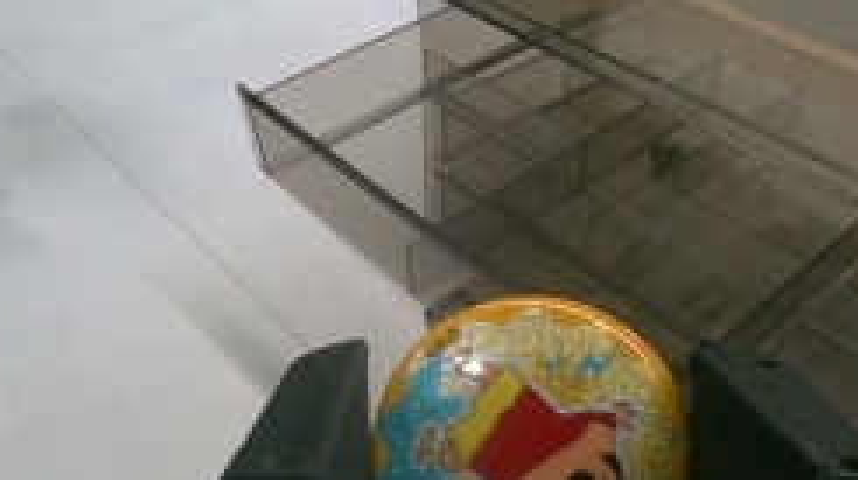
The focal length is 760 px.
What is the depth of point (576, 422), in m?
0.086
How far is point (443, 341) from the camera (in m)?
0.090
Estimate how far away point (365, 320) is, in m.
0.293
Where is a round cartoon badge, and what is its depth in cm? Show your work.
Location: (530, 432)
Edges: (372, 457), (684, 457)
Size in pixels = 684 - 372 = 312 px
Physical size: about 3.6 cm
Distance = focal length * physical size / size in pixels = 760 * 3.6 / 312 = 8.8 cm
